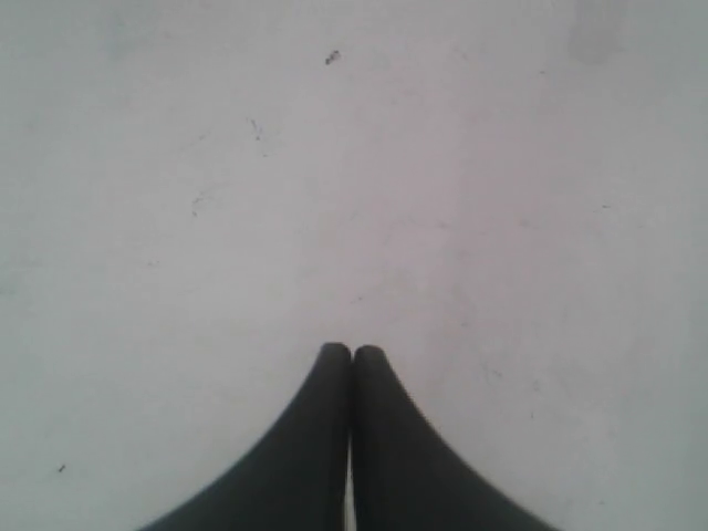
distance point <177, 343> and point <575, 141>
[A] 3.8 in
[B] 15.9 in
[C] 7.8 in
C
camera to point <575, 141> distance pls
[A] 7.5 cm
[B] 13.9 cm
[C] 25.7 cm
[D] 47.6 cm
C
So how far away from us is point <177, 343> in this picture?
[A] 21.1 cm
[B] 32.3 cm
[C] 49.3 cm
A
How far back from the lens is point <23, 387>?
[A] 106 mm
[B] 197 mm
B
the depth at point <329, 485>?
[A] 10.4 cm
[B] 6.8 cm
B
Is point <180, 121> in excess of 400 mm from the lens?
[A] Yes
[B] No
B
